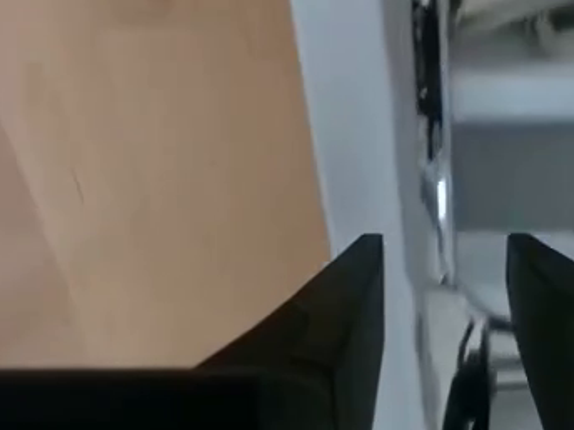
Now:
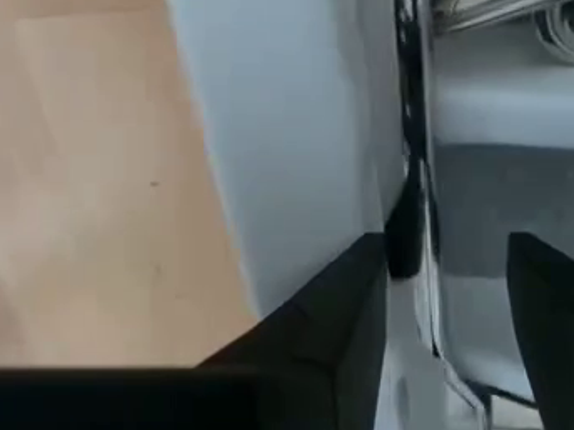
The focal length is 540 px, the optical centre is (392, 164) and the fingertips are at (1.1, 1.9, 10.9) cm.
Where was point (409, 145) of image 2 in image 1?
[426, 118]
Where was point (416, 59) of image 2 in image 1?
[434, 50]
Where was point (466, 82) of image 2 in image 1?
[479, 67]
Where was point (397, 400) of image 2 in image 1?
[414, 336]
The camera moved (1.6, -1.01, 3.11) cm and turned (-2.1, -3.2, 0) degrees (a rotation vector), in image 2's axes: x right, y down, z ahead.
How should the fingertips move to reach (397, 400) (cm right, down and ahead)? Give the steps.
Match in image 1: (414, 336)
Lens distortion: small
With the camera's turn undone = (414, 336) rotated by (2.1, 3.2, 0) degrees = (444, 315)
Disparity in y = 315 − 400 = -85 px
Pixels from centre = 315 − 164 = 151 px
Depth = (focal length × move down − pixels from centre × move ahead) / disparity = (540 × (-1.01) − 151 × 3.11) / (-85) = (-545.4 − 469.61) / (-85) = -1015.01 / (-85) = 11.9 cm
Right of the camera = (x − centre x) × depth / focal length = (397 − 392) × 11.9 / 540 = 0.1 cm
Down from the camera = (y − centre y) × depth / focal length = (400 − 164) × 11.9 / 540 = 5.2 cm
From the fingertips = (right, down, depth) − fingertips = (0.1, 5.2, 11.9) − (1.1, 1.9, 10.9) = (-1.0, 3.3, 1.0) cm
Between the fingers? no
